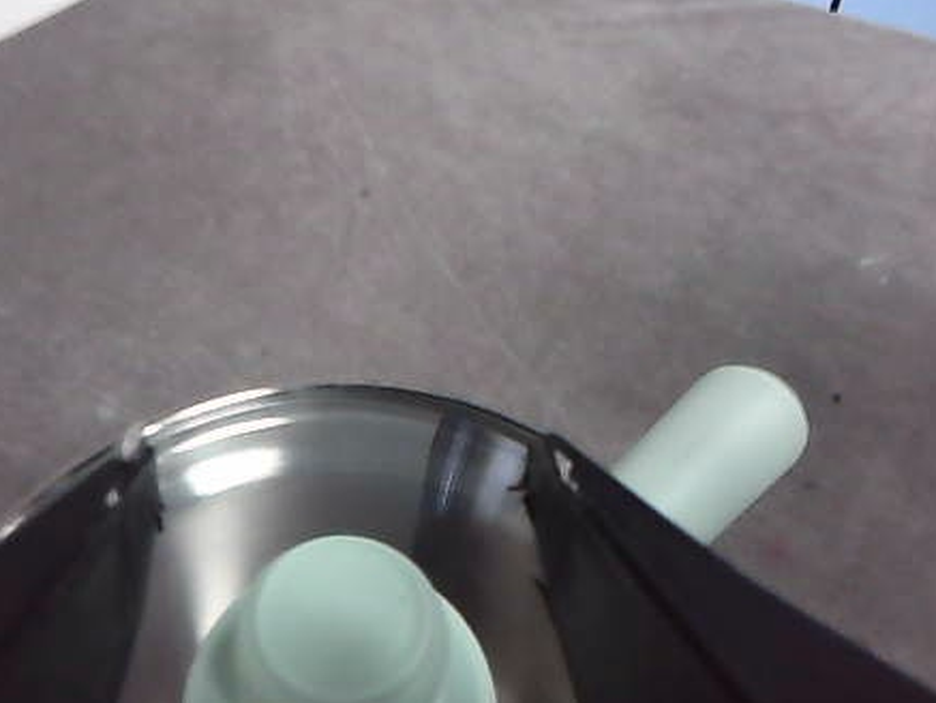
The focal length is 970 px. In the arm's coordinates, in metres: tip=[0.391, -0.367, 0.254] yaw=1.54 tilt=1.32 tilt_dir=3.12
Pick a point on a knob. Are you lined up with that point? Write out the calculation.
Knob: at (341, 665)
Spot straight below the gripper: (363, 632)
Gap right in the picture ≈ -0.003 m
Gap up in the picture ≈ -0.004 m
Picture right, in the arm's axes = (cos(yaw), sin(yaw)) = (cos(1.54), sin(1.54)) = (0.031, 1.000)
Picture up, in the arm's axes = (-sin(yaw), cos(yaw)) = (-1.000, 0.031)
Move = gap right · picture right + gap up · picture up = -0.003 · (0.031, 1.000) + (-0.004) · (-1.000, 0.031) = (0.004, -0.003) m
New position = tip + move = (0.391, -0.367) + (0.004, -0.003) = (0.395, -0.370) m
Length of the move = √(0.004² + (-0.003)²) = 0.005 m
Lined up (within 0.02 m)? 0.005 < 0.02, so yes
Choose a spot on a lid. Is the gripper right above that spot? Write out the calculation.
Lid: at (290, 472)
Spot straight below the gripper: (363, 632)
Gap right in the picture ≈ -0.017 m
Gap up in the picture ≈ 0.074 m
Picture right, in the arm's axes = (cos(yaw), sin(yaw)) = (cos(1.54), sin(1.54)) = (0.031, 1.000)
Picture up, in the arm's axes = (-sin(yaw), cos(yaw)) = (-1.000, 0.031)
Move = gap right · picture right + gap up · picture up = -0.017 · (0.031, 1.000) + 0.074 · (-1.000, 0.031) = (-0.075, -0.015) m
New position = tip + move = (0.391, -0.367) + (-0.075, -0.015) = (0.316, -0.382) m
Length of the move = √((-0.075)² + (-0.015)²) = 0.076 m
Lined up (within 0.02 m)? 0.076 ≥ 0.02, so no
